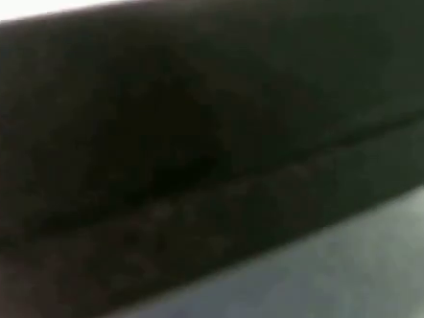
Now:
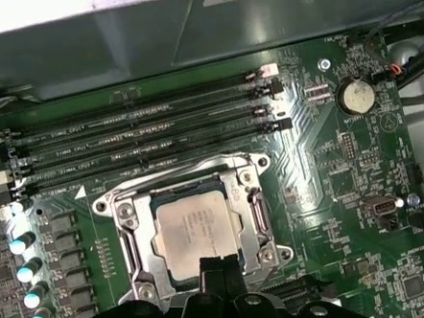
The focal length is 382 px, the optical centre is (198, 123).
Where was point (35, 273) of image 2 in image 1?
out of view
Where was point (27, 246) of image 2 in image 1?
out of view
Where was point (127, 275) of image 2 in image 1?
out of view
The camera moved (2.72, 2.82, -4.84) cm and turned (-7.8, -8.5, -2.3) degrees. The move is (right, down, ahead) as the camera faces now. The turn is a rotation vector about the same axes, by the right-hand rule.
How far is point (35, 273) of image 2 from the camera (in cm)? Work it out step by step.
Same point in image 1: out of view, so can't triangulate
Estimated depth ≈ 19.8 cm
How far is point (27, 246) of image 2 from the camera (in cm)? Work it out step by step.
Same point in image 1: out of view, so can't triangulate
Estimated depth ≈ 19.8 cm
